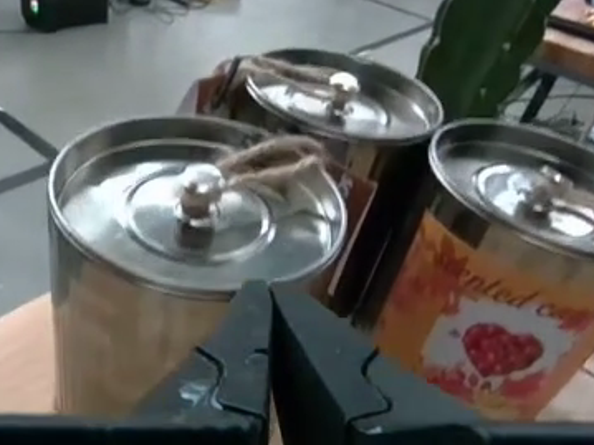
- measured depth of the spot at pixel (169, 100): 2.61 m.
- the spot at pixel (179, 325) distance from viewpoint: 0.12 m.
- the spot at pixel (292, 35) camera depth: 3.65 m.
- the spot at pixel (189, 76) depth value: 2.86 m.
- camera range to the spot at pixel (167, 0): 3.80 m.
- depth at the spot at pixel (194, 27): 3.47 m.
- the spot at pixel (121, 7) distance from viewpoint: 3.51 m.
